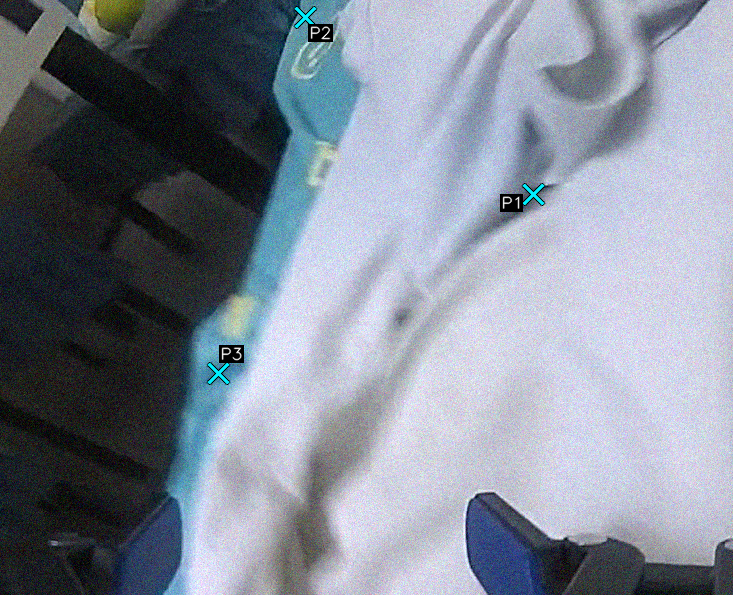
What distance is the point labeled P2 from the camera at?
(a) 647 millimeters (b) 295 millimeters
a
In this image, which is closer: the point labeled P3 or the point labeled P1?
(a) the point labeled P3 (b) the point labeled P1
b
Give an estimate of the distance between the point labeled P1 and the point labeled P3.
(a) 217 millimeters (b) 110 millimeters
a
